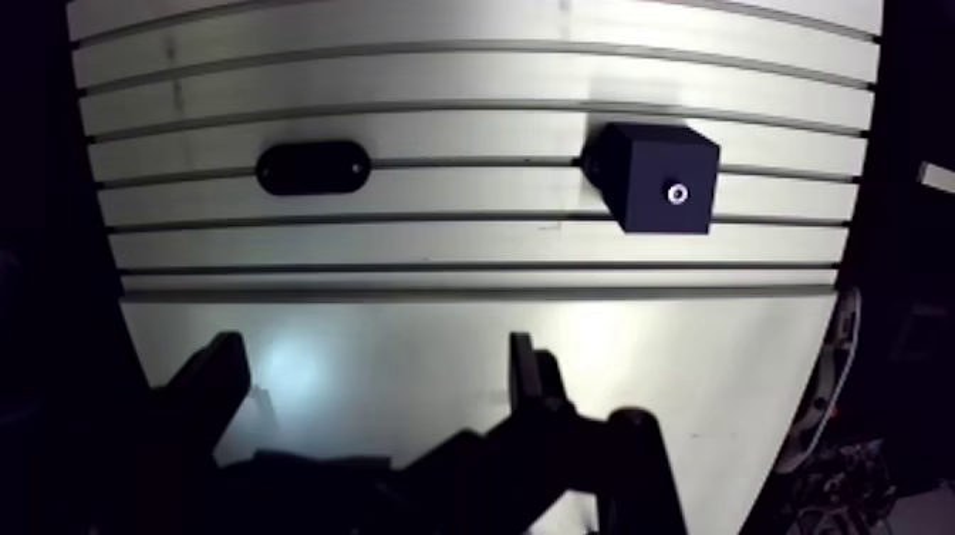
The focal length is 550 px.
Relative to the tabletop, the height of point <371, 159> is 0 mm.
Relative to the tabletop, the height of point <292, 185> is 17 mm.
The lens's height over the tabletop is 457 mm.
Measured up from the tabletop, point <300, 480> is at 390 mm.
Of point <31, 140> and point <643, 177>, point <31, 140> is lower.
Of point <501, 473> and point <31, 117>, point <501, 473> is higher.
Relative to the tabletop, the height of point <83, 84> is 0 mm.
